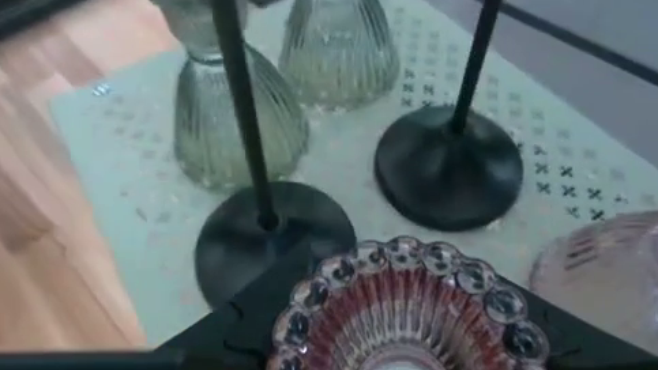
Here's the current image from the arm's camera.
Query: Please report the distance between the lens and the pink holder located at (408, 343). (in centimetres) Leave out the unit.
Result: 7
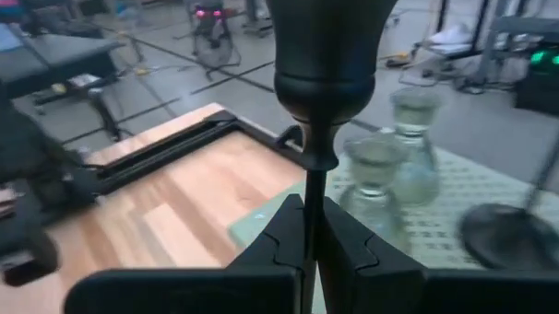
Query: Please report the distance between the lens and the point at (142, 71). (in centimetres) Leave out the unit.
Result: 385
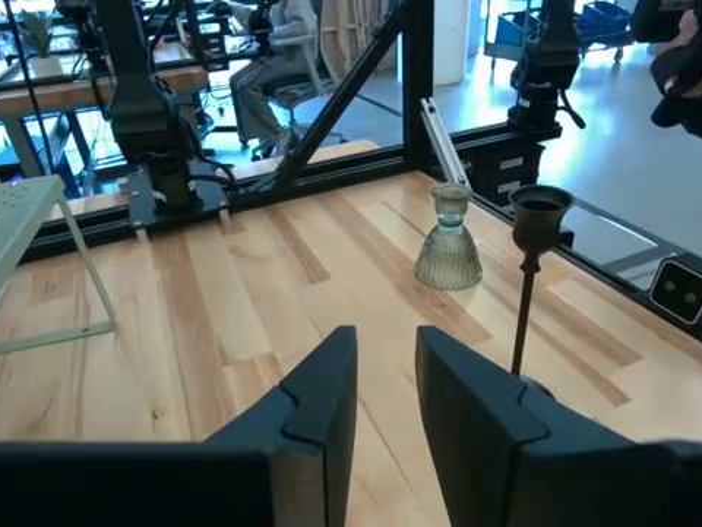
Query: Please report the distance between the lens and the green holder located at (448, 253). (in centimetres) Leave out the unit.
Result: 48
